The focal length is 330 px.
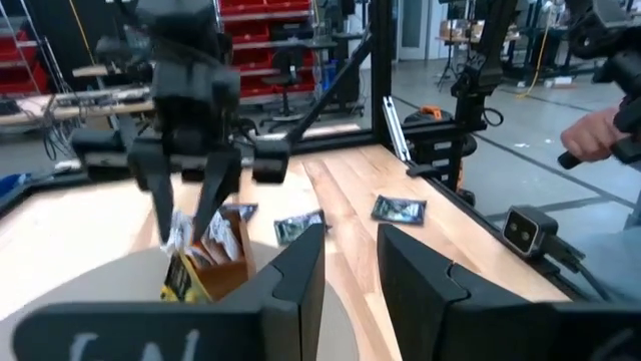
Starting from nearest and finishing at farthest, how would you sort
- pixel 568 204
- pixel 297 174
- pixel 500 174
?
1. pixel 297 174
2. pixel 568 204
3. pixel 500 174

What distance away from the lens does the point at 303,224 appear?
470mm

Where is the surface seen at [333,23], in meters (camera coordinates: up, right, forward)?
(1.901, 0.117, 3.844)

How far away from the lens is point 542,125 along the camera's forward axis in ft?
11.312

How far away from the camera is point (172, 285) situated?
0.251 m

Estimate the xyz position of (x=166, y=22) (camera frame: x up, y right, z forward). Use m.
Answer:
(0.132, -0.128, 0.263)

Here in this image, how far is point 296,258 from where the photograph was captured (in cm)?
7.8

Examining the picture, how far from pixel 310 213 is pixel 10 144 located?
434.5 centimetres

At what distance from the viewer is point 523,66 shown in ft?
15.890

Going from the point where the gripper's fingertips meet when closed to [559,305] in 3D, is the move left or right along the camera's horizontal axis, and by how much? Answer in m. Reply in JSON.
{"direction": "right", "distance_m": 0.016}

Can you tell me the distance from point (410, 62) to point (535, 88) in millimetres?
1978

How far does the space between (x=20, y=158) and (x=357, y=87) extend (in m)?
3.335

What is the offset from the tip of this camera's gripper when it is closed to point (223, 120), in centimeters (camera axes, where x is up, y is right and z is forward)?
(7.6, -10.1, 18.6)

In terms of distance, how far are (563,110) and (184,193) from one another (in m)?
4.684

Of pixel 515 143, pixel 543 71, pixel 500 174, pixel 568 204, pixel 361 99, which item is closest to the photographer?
pixel 568 204

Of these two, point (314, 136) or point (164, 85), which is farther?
point (314, 136)

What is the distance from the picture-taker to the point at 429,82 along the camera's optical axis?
4.782 metres

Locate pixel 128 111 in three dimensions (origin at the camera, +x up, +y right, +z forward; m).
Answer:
(0.384, -1.043, 1.726)

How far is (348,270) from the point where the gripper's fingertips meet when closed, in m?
0.282

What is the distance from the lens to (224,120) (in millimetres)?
296

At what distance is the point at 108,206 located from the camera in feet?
1.838

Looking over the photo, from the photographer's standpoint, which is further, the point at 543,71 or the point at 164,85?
the point at 543,71

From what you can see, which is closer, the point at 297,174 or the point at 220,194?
the point at 220,194

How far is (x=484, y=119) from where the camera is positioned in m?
0.805

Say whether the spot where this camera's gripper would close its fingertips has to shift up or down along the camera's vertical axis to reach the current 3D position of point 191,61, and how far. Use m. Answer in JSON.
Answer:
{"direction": "up", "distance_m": 0.120}

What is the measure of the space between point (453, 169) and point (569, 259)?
505 millimetres

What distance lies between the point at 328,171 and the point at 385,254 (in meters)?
0.545
